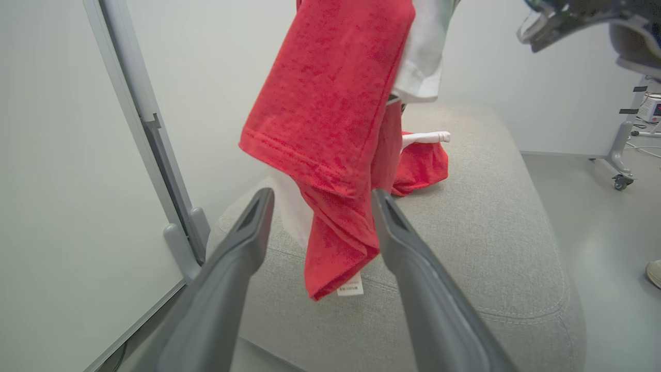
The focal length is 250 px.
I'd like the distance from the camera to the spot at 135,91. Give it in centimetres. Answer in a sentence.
Seen from the camera, the spot at 135,91 lies at a depth of 52.3 cm.
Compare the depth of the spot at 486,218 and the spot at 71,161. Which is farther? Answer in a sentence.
Between the spot at 71,161 and the spot at 486,218, the one that lies farther from the camera is the spot at 71,161.
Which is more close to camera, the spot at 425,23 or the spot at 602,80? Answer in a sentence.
Comparing how far the spot at 425,23 and the spot at 602,80 are from the camera, the nearer is the spot at 425,23.
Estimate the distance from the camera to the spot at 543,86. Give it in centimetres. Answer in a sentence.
Seen from the camera, the spot at 543,86 lies at a depth of 96.7 cm.
